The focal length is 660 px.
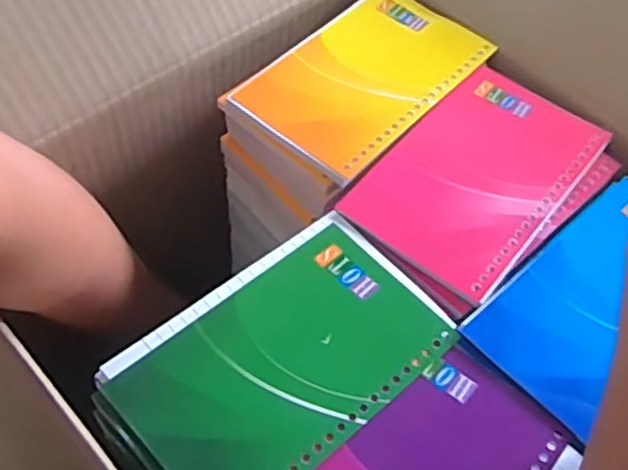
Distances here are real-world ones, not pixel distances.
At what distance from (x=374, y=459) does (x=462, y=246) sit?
0.112 metres

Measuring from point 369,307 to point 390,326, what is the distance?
0.49 inches

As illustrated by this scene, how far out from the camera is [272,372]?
26.8cm

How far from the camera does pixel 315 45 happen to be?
376 mm

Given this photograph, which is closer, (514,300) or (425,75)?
(514,300)

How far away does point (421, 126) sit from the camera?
13.95 inches

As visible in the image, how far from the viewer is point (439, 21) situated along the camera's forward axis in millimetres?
401

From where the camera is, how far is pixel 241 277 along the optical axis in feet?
0.966

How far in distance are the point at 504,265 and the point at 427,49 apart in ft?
0.466

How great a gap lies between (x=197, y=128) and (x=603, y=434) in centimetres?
26.7

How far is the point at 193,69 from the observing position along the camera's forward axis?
0.364 metres

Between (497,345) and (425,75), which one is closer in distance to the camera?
(497,345)

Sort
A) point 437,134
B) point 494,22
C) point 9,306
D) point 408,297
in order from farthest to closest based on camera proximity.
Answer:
point 494,22
point 437,134
point 408,297
point 9,306

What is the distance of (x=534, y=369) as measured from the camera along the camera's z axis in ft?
0.923

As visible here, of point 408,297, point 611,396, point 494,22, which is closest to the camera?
point 611,396

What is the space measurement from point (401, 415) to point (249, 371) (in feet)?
0.210

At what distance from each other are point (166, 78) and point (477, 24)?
181 mm

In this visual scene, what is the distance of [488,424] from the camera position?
26.5 centimetres

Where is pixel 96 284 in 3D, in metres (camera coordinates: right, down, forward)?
(-0.101, 0.023, 0.304)

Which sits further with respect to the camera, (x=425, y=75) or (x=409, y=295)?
(x=425, y=75)

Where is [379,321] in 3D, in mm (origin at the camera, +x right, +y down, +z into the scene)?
(28, 38, 288)

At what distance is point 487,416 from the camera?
0.267m

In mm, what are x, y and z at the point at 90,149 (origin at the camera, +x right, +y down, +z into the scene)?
(-116, -44, 346)
